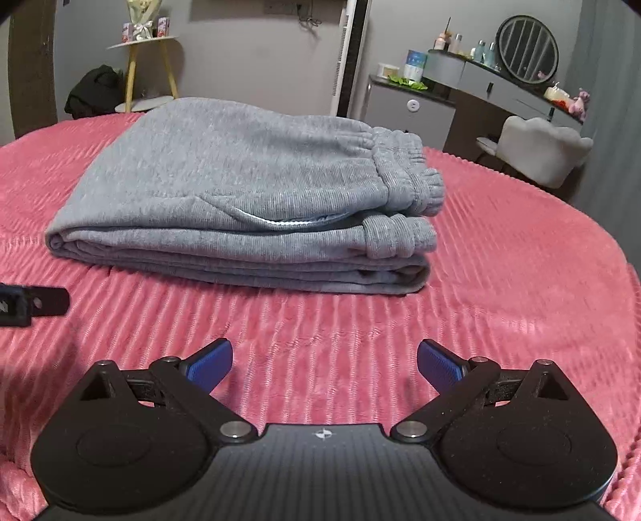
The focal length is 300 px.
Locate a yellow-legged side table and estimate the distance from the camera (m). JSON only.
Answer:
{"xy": [148, 68], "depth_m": 1.371}

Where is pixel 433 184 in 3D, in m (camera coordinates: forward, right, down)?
(0.193, 0.076, -0.061)

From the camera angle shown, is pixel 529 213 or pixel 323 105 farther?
pixel 323 105

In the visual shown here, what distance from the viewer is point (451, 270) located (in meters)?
0.25

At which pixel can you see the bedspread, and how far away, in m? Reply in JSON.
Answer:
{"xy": [500, 280], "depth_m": 0.253}

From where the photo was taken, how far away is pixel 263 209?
0.17 m

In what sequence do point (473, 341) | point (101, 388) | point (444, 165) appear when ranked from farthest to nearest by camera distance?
point (444, 165) → point (473, 341) → point (101, 388)

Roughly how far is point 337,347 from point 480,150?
158.3 centimetres

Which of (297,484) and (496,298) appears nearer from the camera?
(297,484)

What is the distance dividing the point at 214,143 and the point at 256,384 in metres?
0.23

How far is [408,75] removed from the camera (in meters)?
1.33

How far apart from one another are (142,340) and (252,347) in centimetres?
7.1

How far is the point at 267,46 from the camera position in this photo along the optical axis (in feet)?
4.55

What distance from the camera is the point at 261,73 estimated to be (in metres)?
1.50

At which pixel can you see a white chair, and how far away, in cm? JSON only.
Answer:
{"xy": [541, 148], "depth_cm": 97.9}

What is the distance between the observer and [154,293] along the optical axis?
0.18 m

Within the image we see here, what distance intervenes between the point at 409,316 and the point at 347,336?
5.0cm

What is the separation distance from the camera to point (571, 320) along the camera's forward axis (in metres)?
0.23

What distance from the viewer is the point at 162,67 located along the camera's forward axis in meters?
1.38

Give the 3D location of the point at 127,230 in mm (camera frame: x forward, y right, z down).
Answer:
(164, -130, -27)

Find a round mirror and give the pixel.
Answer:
(527, 48)

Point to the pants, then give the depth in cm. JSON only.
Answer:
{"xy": [240, 196], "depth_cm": 17.5}
